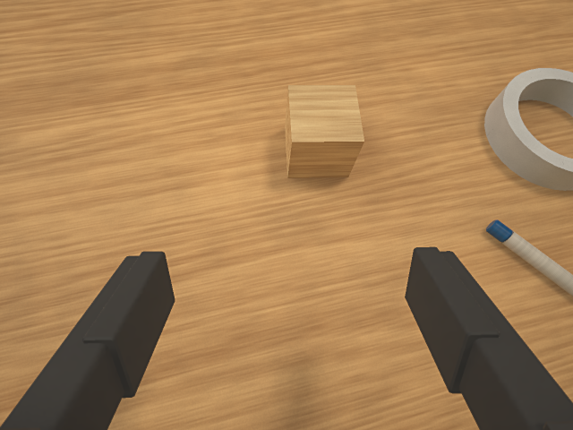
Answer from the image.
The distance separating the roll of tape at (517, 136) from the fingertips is 22 centimetres.
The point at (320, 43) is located 26 centimetres from the end effector's fingertips.
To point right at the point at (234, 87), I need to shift 4 centimetres left and 4 centimetres up.
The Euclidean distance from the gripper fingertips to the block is 12 centimetres.
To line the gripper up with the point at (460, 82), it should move 15 centimetres right and 4 centimetres up.
